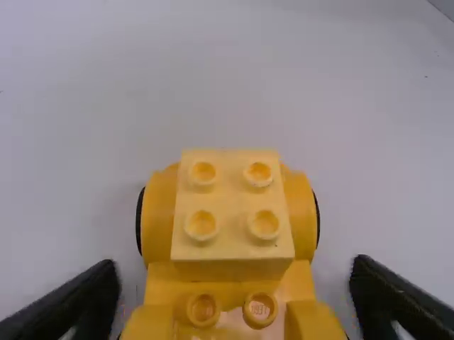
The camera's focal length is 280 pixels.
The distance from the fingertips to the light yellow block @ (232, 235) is 29 millimetres.
